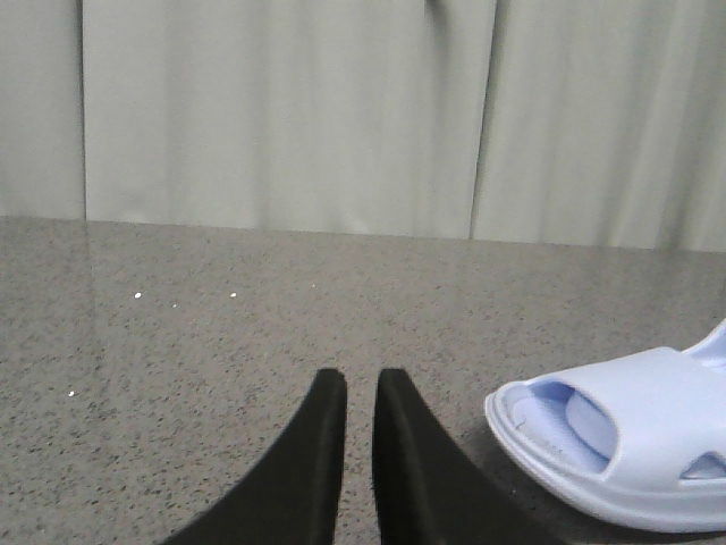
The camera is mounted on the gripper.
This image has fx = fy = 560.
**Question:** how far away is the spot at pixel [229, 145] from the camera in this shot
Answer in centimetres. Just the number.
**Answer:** 60.5

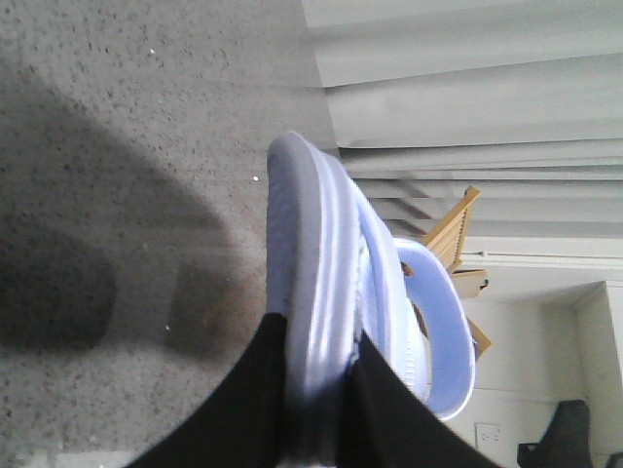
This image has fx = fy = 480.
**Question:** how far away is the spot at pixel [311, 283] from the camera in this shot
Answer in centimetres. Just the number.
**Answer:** 9.8

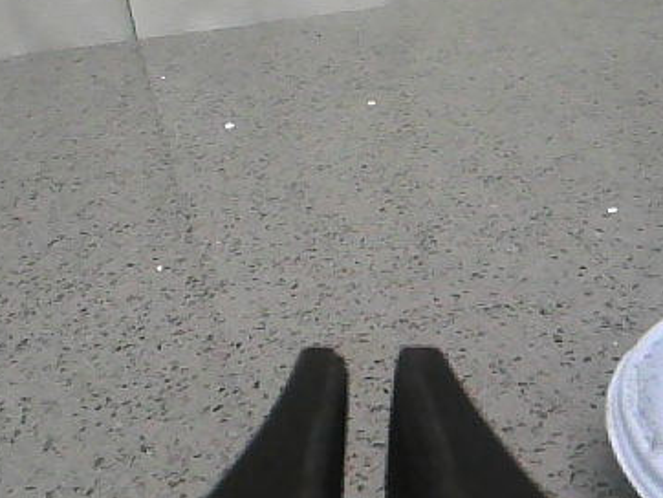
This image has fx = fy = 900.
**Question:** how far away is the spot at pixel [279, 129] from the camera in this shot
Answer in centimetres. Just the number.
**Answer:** 43.8

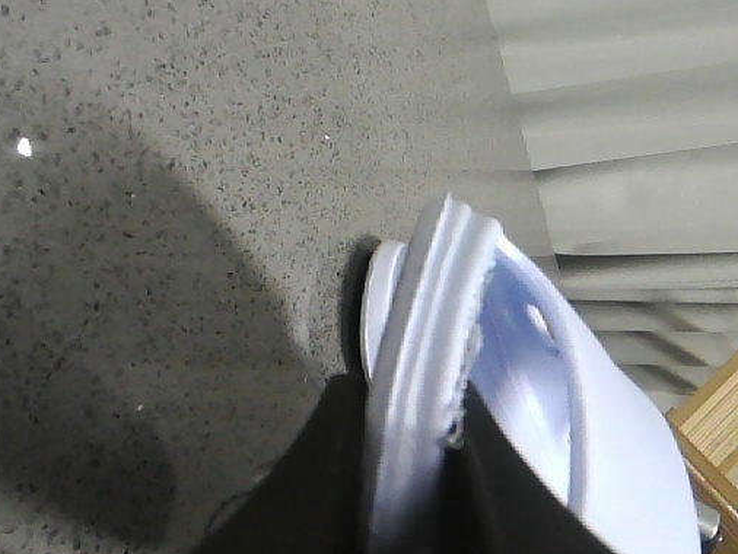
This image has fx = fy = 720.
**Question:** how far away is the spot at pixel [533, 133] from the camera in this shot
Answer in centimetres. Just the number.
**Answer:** 77.7

